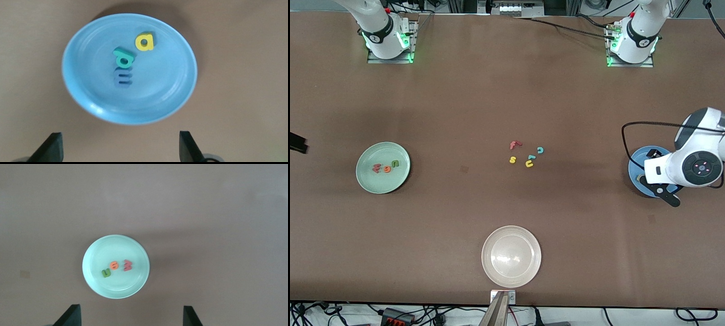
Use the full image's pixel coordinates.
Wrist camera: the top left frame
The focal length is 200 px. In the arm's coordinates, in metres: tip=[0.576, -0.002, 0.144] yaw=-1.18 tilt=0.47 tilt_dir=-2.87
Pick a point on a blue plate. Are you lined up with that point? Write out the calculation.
Blue plate: pixel (173, 84)
Where the gripper would land: (132, 49)
Offset right in the picture ≈ 0.065 m
Offset up in the picture ≈ -0.060 m
Picture right, in the arm's axes = (cos(yaw), sin(yaw)) = (cos(-1.18), sin(-1.18)) = (0.381, -0.925)
Picture up, in the arm's axes = (-sin(yaw), cos(yaw)) = (0.925, 0.381)
Move = offset right × picture right + offset up × picture up = 0.065 × (0.381, -0.925) + (-0.060) × (0.925, 0.381) = (-0.031, -0.083) m
New position = tip + move = (0.576, -0.002) + (-0.031, -0.083) = (0.545, -0.085) m
Length of the move = √((-0.031)² + (-0.083)²) = 0.089 m
Lined up (within 0.02 m)? 0.089 ≥ 0.02, so no
